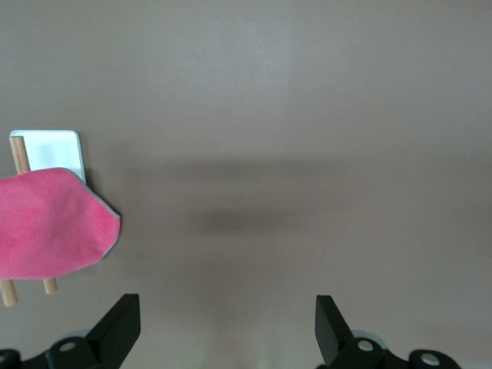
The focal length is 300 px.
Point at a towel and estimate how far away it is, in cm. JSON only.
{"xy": [46, 227], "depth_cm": 42.1}
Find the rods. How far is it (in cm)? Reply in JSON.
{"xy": [19, 154], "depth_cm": 39.2}
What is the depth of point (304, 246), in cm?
54.7
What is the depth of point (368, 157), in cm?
50.2
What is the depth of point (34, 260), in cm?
41.9
